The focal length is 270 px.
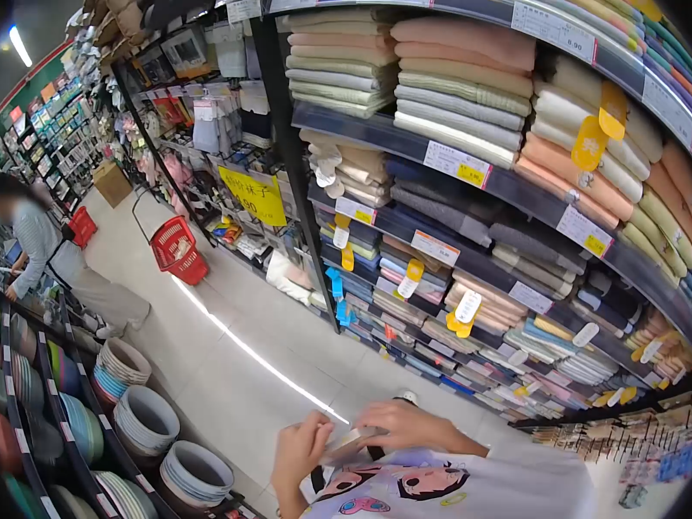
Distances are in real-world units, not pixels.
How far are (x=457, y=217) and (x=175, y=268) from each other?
5.390 feet

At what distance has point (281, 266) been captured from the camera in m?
1.393

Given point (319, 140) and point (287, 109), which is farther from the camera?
point (319, 140)

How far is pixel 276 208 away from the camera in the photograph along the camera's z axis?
0.873m

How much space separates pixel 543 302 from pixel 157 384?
1.850m

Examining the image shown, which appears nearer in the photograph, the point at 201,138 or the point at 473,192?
the point at 473,192

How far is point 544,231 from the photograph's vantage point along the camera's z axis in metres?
0.332

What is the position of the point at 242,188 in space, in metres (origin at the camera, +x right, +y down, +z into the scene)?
(-0.370, -0.253, 0.876)

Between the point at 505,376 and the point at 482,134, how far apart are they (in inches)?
31.98

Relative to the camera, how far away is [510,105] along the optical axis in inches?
9.56

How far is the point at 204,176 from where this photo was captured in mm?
1356

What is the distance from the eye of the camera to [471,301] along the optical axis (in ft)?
1.693

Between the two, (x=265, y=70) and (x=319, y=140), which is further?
(x=319, y=140)

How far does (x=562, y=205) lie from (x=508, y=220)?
0.102 meters

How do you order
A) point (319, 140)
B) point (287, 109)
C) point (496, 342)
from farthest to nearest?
point (496, 342)
point (319, 140)
point (287, 109)

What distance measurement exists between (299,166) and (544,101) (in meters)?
0.487

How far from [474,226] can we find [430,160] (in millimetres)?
140

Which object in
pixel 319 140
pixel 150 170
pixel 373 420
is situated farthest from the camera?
pixel 150 170

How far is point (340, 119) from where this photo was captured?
15.82 inches

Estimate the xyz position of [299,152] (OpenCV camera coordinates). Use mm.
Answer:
(-99, -228, 532)

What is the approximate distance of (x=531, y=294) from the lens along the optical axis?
1.374 ft

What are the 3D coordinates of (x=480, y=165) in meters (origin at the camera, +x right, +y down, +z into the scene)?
(0.183, -0.128, 0.315)

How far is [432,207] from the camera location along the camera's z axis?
0.434 metres
